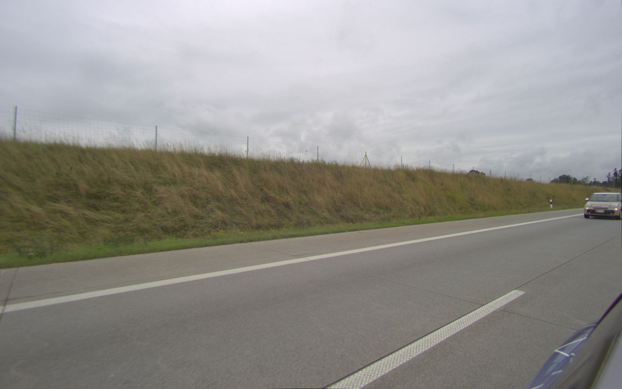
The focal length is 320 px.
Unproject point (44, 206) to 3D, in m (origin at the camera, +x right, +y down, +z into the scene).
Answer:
(-8.56, 0.49, 10.48)

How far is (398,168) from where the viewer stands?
28333 mm

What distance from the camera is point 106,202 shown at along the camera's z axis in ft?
38.6

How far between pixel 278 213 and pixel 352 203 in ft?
18.9

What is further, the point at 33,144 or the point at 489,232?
the point at 33,144

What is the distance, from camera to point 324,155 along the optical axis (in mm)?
22599

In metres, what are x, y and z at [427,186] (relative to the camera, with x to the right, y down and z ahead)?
(10.04, -0.32, 26.73)

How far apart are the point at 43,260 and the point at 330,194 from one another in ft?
46.4

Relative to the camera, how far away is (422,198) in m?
23.6

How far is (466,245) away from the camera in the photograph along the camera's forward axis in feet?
29.4

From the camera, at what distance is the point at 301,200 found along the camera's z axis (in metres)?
17.3

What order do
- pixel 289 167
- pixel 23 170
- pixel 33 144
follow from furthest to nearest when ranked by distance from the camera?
pixel 289 167
pixel 33 144
pixel 23 170

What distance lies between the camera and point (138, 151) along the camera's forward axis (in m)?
14.9

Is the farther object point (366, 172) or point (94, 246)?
point (366, 172)

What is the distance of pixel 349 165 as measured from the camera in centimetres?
2395

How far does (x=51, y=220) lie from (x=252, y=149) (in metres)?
10.9

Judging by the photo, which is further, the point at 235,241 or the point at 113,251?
the point at 235,241

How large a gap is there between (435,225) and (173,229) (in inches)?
433

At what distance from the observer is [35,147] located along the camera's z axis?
493 inches

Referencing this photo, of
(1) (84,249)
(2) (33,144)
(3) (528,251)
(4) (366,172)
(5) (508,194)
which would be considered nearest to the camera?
(1) (84,249)

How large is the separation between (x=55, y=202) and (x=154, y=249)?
5.47m

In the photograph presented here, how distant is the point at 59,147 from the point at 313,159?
45.2 ft

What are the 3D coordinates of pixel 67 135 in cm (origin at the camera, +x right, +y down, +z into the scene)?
(-1021, -226, 1372)
